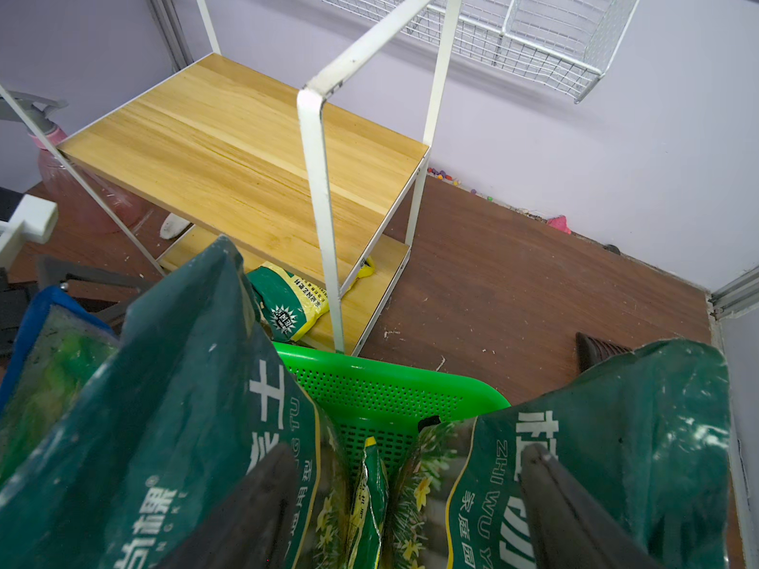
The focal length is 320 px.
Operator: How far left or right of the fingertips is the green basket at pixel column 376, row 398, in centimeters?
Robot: Approximately 3.6 centimeters left.
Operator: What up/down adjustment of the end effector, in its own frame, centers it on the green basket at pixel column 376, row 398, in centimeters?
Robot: It's 18.9 centimeters down.
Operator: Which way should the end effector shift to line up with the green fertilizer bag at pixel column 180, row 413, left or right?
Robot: Pretty sure it's left.
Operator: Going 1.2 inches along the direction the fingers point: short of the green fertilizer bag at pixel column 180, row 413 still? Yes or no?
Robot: no
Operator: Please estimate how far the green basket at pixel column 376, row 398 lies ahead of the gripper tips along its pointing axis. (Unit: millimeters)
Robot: Around 213 millimeters forward.
